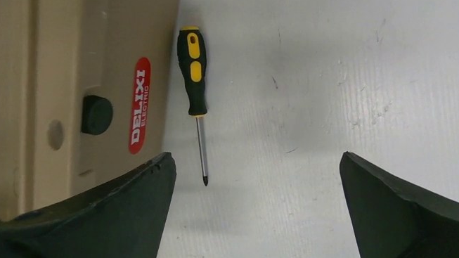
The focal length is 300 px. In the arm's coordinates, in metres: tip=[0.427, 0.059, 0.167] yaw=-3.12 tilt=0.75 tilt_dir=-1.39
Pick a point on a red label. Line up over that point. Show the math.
Red label: at (141, 81)
Going straight down, the gripper lands at: (281, 119)
Gap right in the image ≈ -0.105 m
Gap up in the image ≈ 0.036 m
Image right, in the arm's axes = (cos(yaw), sin(yaw)) = (cos(-3.12), sin(-3.12)) = (-1.000, -0.022)
Image up, in the arm's axes = (-sin(yaw), cos(yaw)) = (0.022, -1.000)
Move = gap right · image right + gap up · image up = -0.105 · (-1.000, -0.022) + 0.036 · (0.022, -1.000) = (0.106, -0.034) m
New position = tip + move = (0.427, 0.059) + (0.106, -0.034) = (0.533, 0.025) m
Distance to move = √(0.106² + (-0.034)²) = 0.111 m
Lined up before moving (within 0.02 m)? 0.111 ≥ 0.02, so no
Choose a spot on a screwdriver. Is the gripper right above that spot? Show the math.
Screwdriver: at (191, 50)
Going straight down, the gripper lands at: (281, 119)
Gap right in the image ≈ -0.081 m
Gap up in the image ≈ 0.064 m
Image right, in the arm's axes = (cos(yaw), sin(yaw)) = (cos(-3.12), sin(-3.12)) = (-1.000, -0.022)
Image up, in the arm's axes = (-sin(yaw), cos(yaw)) = (0.022, -1.000)
Move = gap right · image right + gap up · image up = -0.081 · (-1.000, -0.022) + 0.064 · (0.022, -1.000) = (0.082, -0.062) m
New position = tip + move = (0.427, 0.059) + (0.082, -0.062) = (0.509, -0.003) m
Distance to move = √(0.082² + (-0.062)²) = 0.103 m
Lined up (within 0.02 m)? 0.103 ≥ 0.02, so no
